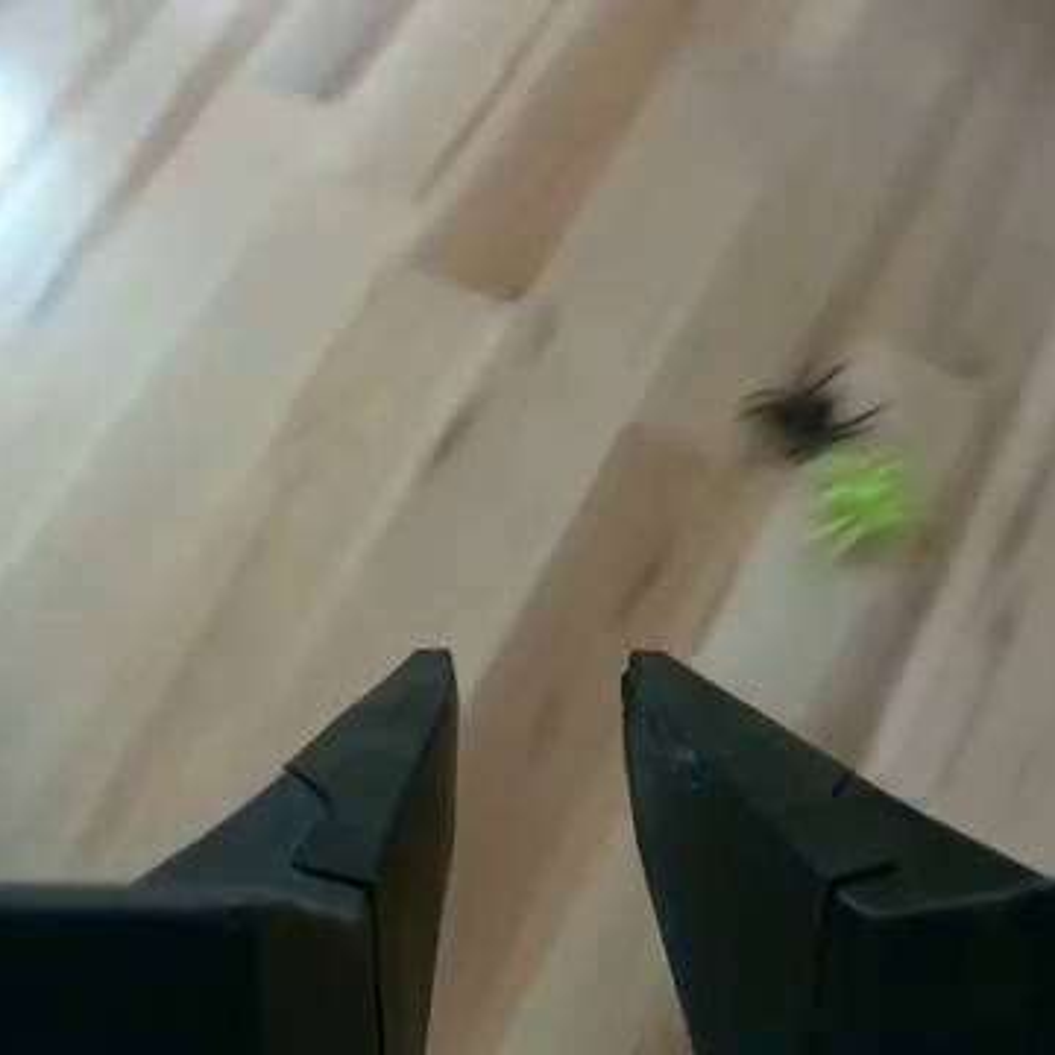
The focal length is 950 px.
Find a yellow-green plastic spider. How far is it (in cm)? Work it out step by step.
Position in the image: (871, 511)
Edge pixels: (845, 453), (873, 546)
Span in pixels = √((873 - 845)² + (546 - 453)²) = 97 px
Physical span ≈ 2.5 cm
Depth = focal length × physical span / span in pixels = 950 × 2.5 / 97 = 24.5 cm
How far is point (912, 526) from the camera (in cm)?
23.6
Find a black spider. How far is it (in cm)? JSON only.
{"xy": [792, 411], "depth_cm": 25.2}
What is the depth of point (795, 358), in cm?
25.7
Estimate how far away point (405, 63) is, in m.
0.32
